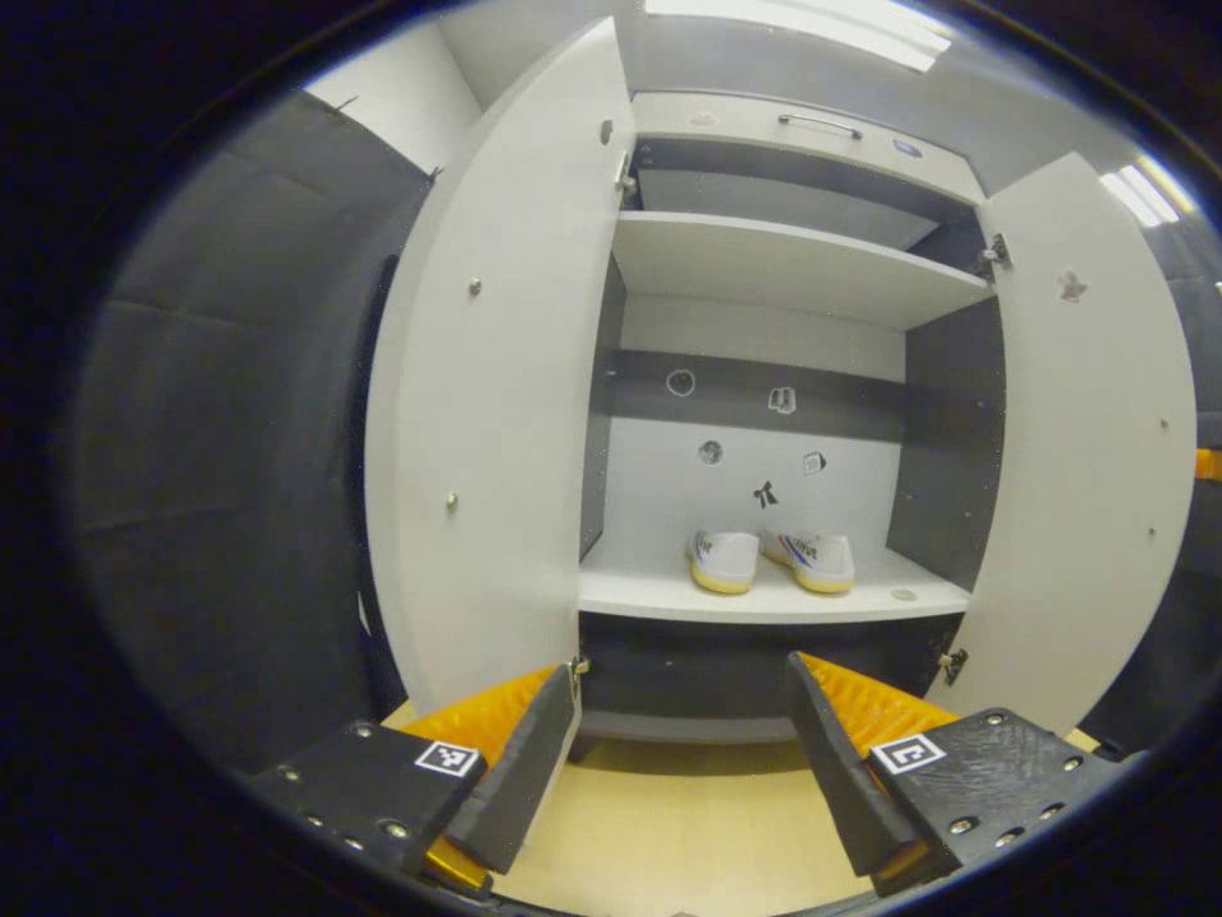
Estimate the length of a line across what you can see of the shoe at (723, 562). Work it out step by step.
Actual span ≈ 7.4 cm
Edge pixels: (691, 561), (755, 564)
Span in pixels = √((755 − 691)² + (564 − 561)²) = 64 px
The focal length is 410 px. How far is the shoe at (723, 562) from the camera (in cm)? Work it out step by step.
Distance from the camera = focal length × actual span / span in pixels = 410 × 7.4 / 64 = 47.4 cm
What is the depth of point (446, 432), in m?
0.152
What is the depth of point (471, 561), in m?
0.180
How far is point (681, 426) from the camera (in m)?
0.650
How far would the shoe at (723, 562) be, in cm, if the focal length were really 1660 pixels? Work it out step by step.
Distance from the camera = focal length × actual span / span in pixels = 1660 × 7.4 / 64 = 191.9 cm
